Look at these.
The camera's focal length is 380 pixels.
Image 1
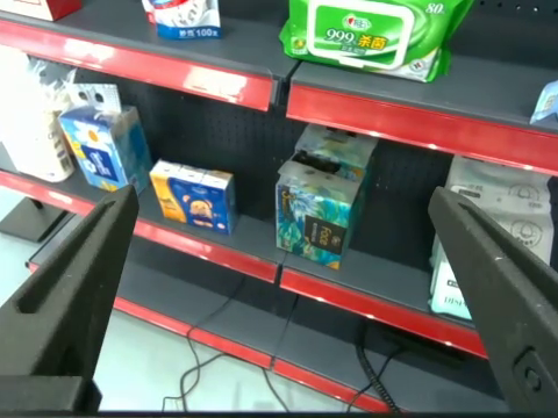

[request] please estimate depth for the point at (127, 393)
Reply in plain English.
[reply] The camera is separated from the point at (127, 393) by 104.9cm.
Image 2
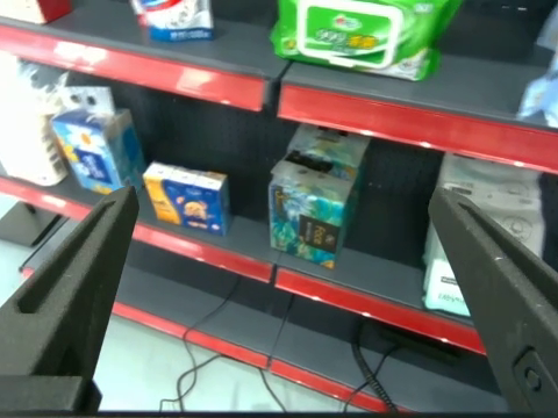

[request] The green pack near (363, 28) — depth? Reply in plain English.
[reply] The green pack near (363, 28) sits 42.7cm from the camera.
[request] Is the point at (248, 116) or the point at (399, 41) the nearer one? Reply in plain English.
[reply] Of the point at (248, 116) and the point at (399, 41), nearest the camera position is the point at (399, 41).
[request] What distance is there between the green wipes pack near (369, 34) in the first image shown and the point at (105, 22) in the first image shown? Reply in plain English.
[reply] The actual distance between the green wipes pack near (369, 34) in the first image shown and the point at (105, 22) in the first image shown is close to 38.3cm.
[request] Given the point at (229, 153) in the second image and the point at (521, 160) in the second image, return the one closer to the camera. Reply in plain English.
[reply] Comparing how far the point at (229, 153) in the second image and the point at (521, 160) in the second image are from the camera, the nearer is the point at (521, 160) in the second image.
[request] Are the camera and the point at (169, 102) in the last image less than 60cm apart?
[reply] Nope.
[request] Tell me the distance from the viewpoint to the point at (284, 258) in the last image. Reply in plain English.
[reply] The distance between the camera and the point at (284, 258) in the last image comes out to 74.4cm.
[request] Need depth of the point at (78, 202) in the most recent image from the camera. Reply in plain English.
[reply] The point at (78, 202) in the most recent image lies at roughly 82.7cm from the camera.
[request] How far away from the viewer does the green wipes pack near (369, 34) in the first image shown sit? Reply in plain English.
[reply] The z-distance from the camera to the green wipes pack near (369, 34) in the first image shown is 42.9cm.
